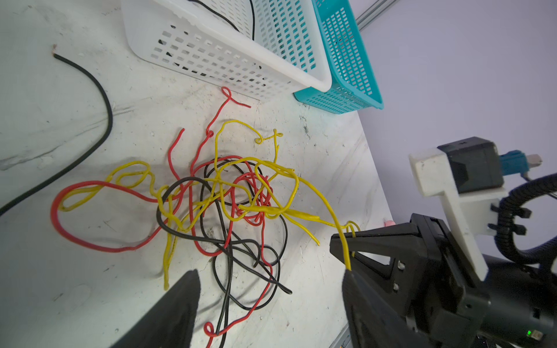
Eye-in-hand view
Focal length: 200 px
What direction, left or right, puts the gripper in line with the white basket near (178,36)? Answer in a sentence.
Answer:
Compared with the jaws, the white basket near (178,36) is off to the left.
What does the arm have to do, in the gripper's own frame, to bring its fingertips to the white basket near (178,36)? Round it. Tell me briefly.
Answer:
It's 8cm left, 11cm up and 14cm forward.
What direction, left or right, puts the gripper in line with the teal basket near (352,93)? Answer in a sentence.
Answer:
Compared with the jaws, the teal basket near (352,93) is off to the right.
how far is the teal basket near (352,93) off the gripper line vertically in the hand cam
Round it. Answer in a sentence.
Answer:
Looking through the wrist camera, the vertical separation between the gripper's forward line and the teal basket near (352,93) is 5cm up.
